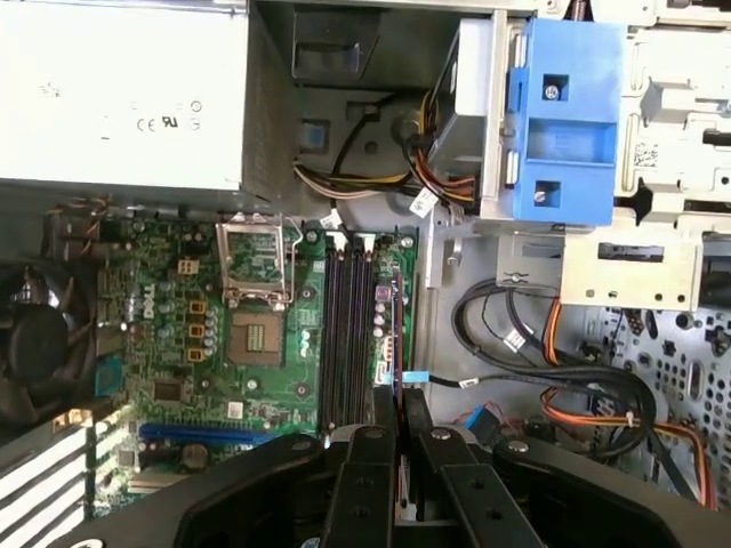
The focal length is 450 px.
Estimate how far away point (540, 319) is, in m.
0.356
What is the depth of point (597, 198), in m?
0.186
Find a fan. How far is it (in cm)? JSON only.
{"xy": [47, 348], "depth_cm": 25.5}
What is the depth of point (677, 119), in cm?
19.2
